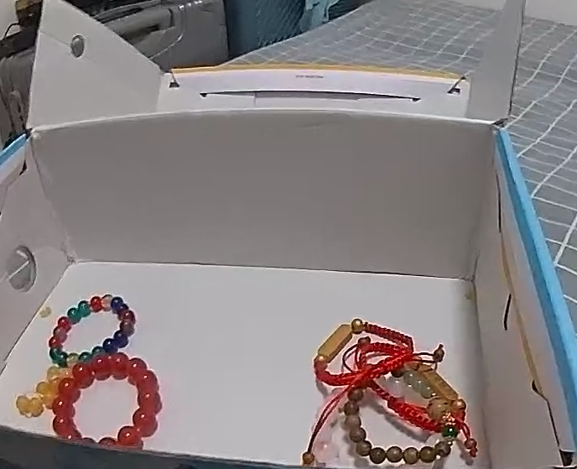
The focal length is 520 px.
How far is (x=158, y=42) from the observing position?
92.2cm

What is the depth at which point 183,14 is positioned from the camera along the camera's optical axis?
0.942 meters

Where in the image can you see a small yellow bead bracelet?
(39,394)

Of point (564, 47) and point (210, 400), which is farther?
point (564, 47)

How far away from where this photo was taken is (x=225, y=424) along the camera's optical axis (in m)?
0.268

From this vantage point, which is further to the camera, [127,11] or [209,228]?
[127,11]

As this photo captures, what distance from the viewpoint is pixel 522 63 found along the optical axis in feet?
2.919

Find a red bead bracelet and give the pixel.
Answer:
[108,401]

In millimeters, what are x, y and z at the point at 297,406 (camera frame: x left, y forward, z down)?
(-3, 274, 94)

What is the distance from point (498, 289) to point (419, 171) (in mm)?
100

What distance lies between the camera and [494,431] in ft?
0.742

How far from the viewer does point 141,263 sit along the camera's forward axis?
1.327 ft

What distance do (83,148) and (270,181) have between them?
0.472 feet

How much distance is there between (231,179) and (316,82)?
245 mm

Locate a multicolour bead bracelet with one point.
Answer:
(94, 330)

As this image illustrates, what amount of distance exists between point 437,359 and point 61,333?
0.255 metres

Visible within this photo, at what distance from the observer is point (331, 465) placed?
0.237 meters

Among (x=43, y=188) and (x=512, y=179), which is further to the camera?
(x=43, y=188)

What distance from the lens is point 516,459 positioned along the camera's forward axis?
179 millimetres

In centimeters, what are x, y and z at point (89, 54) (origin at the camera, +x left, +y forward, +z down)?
(18.9, 43.1, -16.7)
